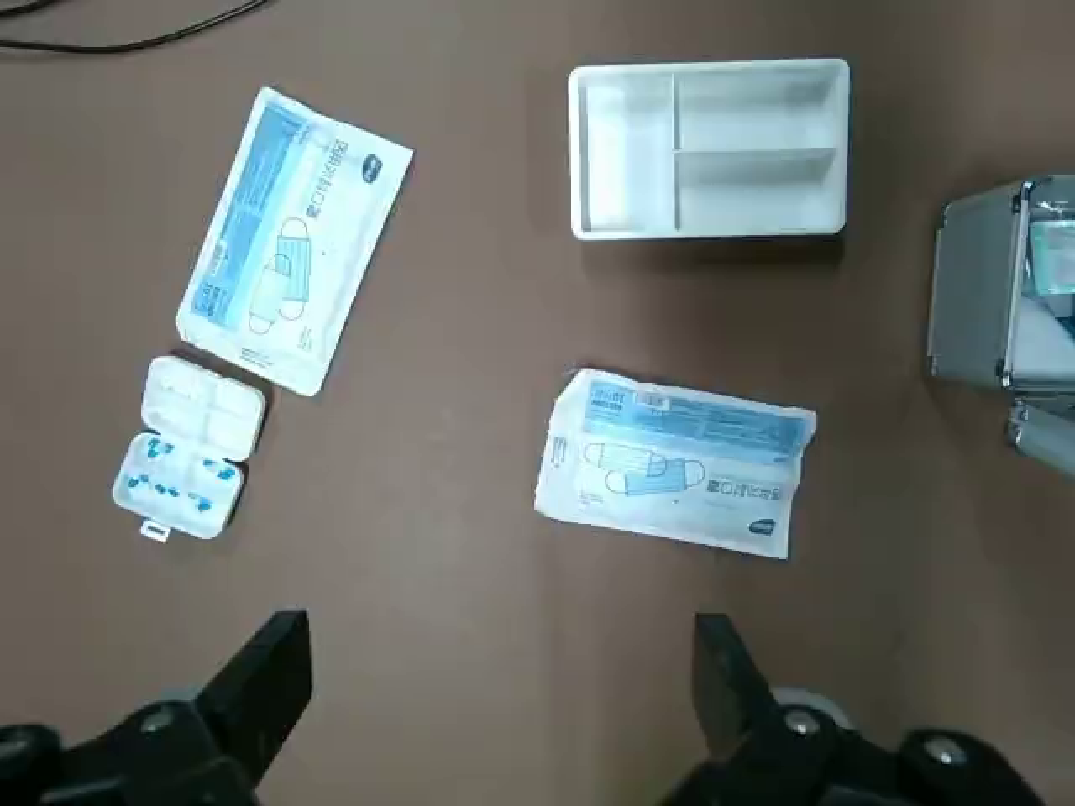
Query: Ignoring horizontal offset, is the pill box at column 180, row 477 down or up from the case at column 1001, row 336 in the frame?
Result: Down.
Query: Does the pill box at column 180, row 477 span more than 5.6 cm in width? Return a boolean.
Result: True
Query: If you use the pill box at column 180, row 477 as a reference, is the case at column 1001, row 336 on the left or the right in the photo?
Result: Right.
